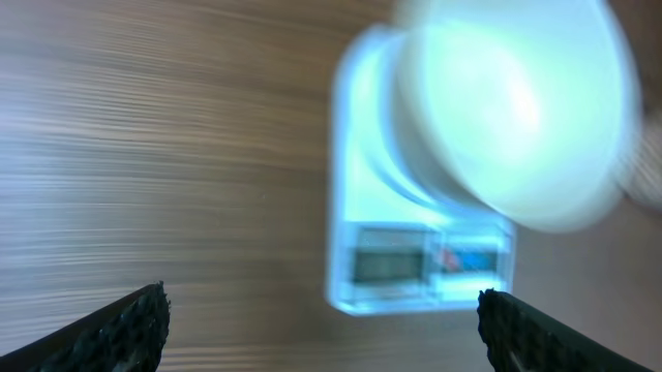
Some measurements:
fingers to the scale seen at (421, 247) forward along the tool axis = 131 mm
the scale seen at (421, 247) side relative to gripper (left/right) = right
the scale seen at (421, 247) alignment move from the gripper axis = right 66 mm, down 76 mm
